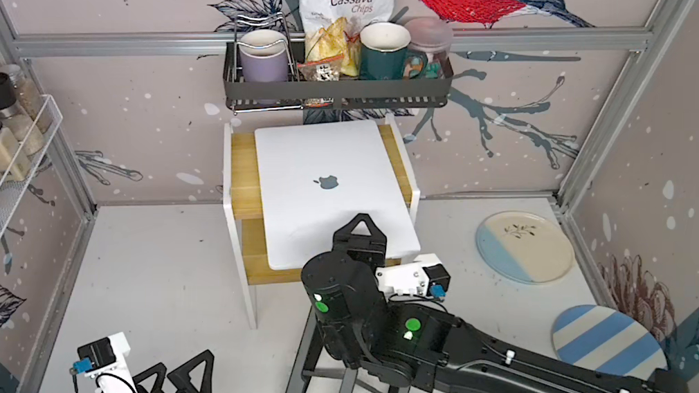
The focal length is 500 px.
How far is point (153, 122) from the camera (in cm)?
112.0
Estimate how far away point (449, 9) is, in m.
0.95
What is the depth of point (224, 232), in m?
0.77
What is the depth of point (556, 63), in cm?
102.5
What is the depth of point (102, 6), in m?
0.92
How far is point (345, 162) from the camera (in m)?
0.81
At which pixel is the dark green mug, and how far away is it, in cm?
(384, 49), 81.0 cm
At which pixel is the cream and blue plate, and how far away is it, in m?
(518, 245), 1.136 m
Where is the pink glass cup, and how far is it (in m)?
(432, 36), 0.861 m
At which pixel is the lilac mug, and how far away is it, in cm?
(263, 52), 82.2 cm
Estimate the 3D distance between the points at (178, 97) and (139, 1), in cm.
21.2
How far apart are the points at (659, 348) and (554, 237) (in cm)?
30.7
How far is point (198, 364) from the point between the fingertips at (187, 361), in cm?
6.3
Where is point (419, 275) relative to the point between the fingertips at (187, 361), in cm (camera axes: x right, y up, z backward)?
30.1, 11.9, 5.0
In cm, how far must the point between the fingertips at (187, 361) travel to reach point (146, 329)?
36.8
